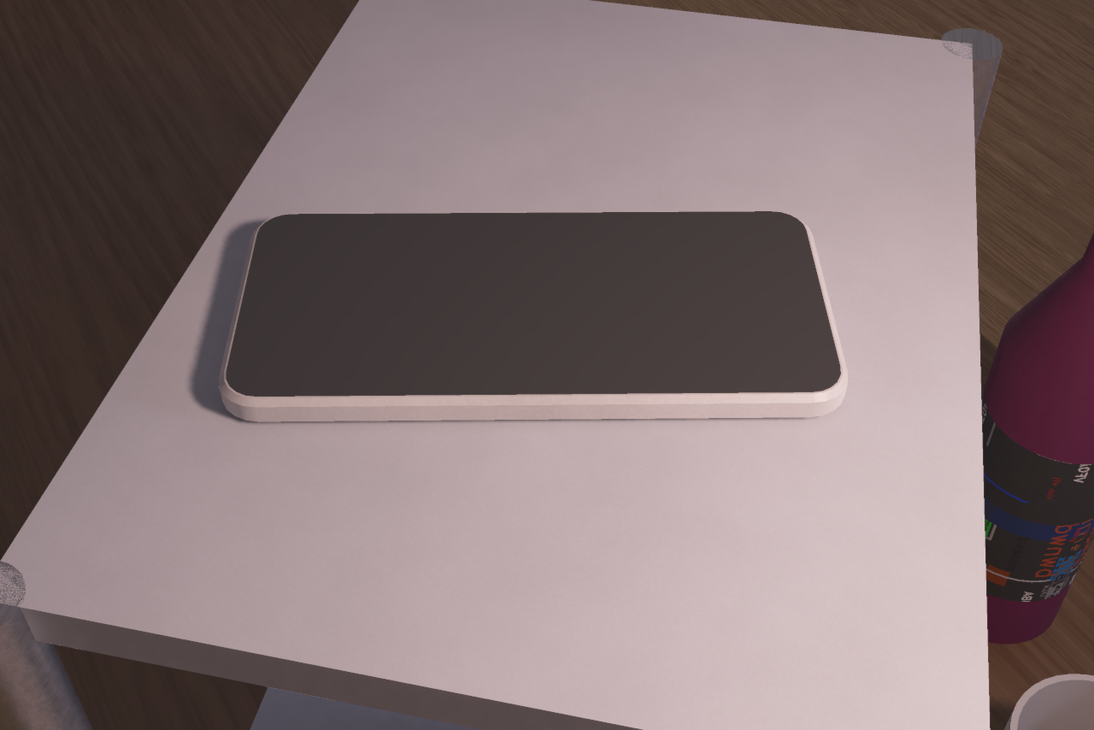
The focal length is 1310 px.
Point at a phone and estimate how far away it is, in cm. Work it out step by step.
Pixel: (532, 318)
Endpoints: (232, 317), (832, 314)
Apparent span = sqrt((832 - 232)**2 + (317 - 314)**2) = 600 px
Physical span ~ 15.1 cm
Distance = focal length * physical span / apparent span = 1310 * 15.1 / 600 = 33.0 cm
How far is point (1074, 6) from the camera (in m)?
2.796
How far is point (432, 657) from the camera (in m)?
0.267
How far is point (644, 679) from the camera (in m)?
0.264
